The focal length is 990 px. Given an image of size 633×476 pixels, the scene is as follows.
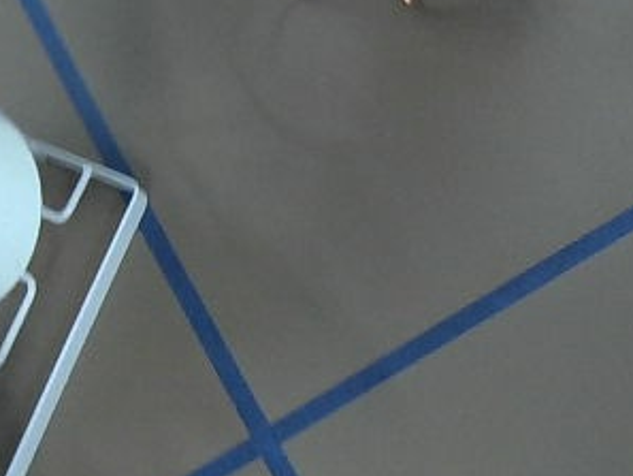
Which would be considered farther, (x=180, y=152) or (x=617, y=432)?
(x=180, y=152)

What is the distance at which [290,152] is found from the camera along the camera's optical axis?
46.9 centimetres

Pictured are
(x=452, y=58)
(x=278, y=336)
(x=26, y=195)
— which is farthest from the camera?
(x=452, y=58)

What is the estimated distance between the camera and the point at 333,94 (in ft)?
1.556

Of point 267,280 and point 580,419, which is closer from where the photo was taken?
point 580,419

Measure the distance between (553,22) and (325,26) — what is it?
0.352 feet

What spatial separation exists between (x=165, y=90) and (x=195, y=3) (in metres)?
0.047

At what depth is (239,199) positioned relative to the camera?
46.5 centimetres

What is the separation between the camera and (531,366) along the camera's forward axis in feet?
1.383

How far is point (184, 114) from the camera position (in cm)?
48.2

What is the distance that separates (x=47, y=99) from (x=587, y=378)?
0.944 feet

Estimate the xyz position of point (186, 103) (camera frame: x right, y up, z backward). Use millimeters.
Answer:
(-62, 63, -484)

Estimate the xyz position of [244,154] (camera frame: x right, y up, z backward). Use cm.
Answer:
(-3.4, 3.8, -47.2)

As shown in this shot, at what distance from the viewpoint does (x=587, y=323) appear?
0.424 metres

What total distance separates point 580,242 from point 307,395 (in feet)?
0.453

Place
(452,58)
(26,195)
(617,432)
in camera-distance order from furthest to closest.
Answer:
(452,58)
(617,432)
(26,195)

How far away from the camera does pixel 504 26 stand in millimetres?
472

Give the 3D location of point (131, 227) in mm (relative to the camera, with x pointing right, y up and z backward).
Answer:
(-86, 5, -466)

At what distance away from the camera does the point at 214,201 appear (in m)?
0.466

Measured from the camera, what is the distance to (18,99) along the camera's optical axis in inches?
19.64

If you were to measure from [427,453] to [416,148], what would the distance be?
0.140 m

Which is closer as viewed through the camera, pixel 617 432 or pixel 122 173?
pixel 617 432

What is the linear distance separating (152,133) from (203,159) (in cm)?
2.9
